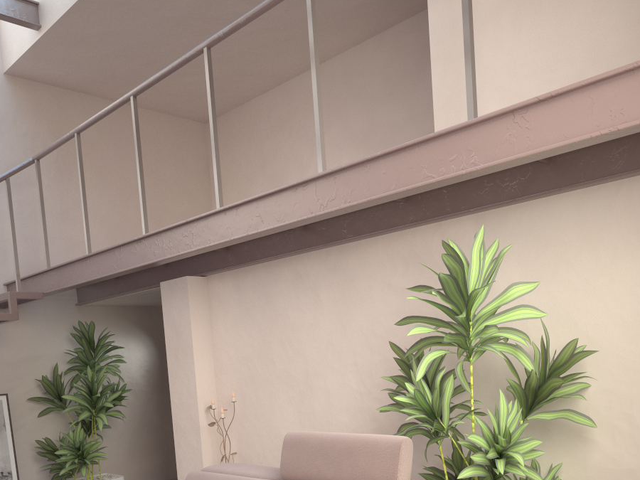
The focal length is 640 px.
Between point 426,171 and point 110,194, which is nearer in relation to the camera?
point 426,171

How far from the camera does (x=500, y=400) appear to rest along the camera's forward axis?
2.74 m

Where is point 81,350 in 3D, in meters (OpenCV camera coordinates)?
(-2.46, 1.13, 6.64)

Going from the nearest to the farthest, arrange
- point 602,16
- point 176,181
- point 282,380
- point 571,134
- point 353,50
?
point 571,134 < point 602,16 < point 282,380 < point 353,50 < point 176,181

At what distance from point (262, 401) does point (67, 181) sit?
3.70 m

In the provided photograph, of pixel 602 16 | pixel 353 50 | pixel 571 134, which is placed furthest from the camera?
pixel 353 50

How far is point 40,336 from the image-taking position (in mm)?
6548

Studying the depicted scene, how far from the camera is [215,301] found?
5.20 meters

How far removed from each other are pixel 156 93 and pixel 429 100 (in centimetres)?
311

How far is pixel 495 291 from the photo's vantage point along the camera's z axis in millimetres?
3443

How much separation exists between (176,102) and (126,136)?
2.20 ft

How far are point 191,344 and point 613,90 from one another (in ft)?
11.8

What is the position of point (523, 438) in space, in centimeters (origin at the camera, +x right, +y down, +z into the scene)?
(92, 88, 279)

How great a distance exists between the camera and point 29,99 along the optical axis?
7.05 metres

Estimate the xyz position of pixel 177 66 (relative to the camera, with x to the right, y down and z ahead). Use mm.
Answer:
(-877, -1029, 4402)

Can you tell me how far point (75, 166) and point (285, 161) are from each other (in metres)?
2.21

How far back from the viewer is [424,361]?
281 cm

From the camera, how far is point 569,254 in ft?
10.4

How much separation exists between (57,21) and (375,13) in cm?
268

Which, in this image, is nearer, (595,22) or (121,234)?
(595,22)

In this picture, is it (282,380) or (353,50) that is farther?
(353,50)

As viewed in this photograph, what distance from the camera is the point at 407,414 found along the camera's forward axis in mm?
2905

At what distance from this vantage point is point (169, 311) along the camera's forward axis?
17.5 ft
